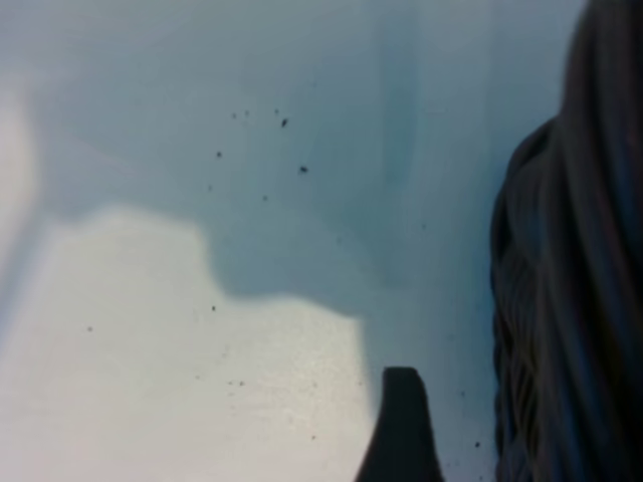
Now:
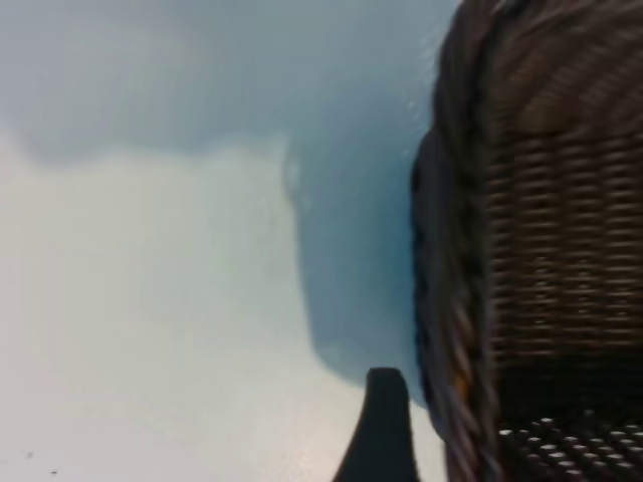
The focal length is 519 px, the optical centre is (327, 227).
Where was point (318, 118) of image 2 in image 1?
out of view
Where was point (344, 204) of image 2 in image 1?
out of view
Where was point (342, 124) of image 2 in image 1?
out of view
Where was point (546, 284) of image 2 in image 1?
out of view
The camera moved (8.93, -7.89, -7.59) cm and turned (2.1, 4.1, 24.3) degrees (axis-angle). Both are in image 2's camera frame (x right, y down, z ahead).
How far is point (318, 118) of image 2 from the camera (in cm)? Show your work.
Match in image 1: out of view, so can't triangulate
Estimated depth ≈ 27.2 cm
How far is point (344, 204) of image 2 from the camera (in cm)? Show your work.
Match in image 1: out of view, so can't triangulate
Estimated depth ≈ 27.8 cm
